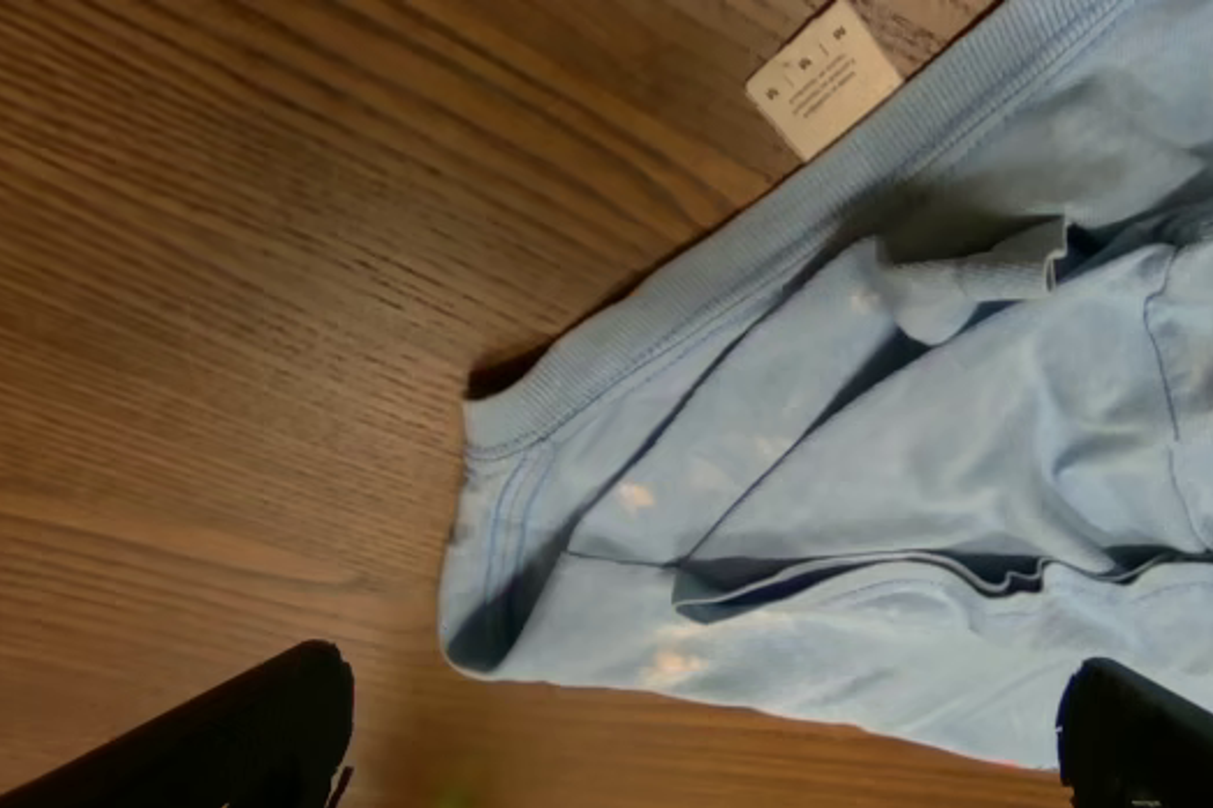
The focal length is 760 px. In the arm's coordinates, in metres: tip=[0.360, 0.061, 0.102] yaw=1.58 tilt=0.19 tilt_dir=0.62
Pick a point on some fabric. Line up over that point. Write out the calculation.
Fabric: at (998, 424)
Where the gripper would land: (661, 305)
Gap right in the picture ≈ 0.093 m
Gap up in the picture ≈ -0.039 m
Picture right, in the arm's axes = (cos(yaw), sin(yaw)) = (cos(1.58), sin(1.58)) = (-0.009, 1.000)
Picture up, in the arm's axes = (-sin(yaw), cos(yaw)) = (-1.000, -0.009)
Move = gap right × picture right + gap up × picture up = 0.093 × (-0.009, 1.000) + (-0.039) × (-1.000, -0.009) = (0.038, 0.093) m
Target = tip + move = (0.360, 0.061) + (0.038, 0.093) = (0.398, 0.154) m
Length of the move = √(0.038² + 0.093²) = 0.100 m
Lined up already (within 0.02 m)? 0.100 ≥ 0.02, so no
